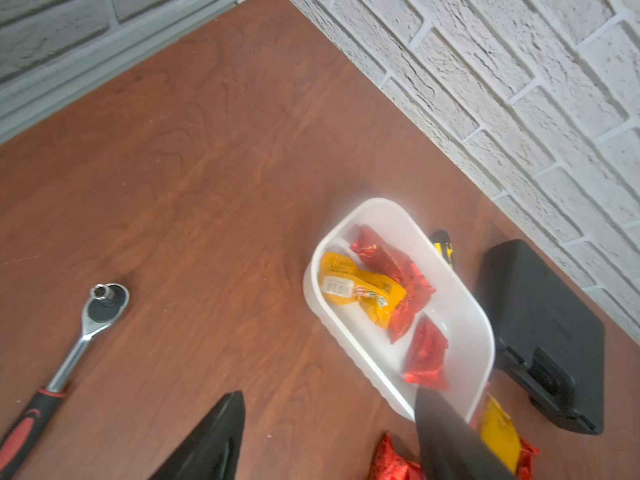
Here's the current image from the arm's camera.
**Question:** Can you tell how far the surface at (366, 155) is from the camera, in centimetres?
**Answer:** 43.8

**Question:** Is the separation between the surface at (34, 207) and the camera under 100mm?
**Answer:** no

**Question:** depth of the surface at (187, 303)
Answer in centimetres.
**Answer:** 27.9

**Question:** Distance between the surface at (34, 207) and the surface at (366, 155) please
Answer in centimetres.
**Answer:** 39.6

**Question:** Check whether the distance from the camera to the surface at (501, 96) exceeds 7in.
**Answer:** yes

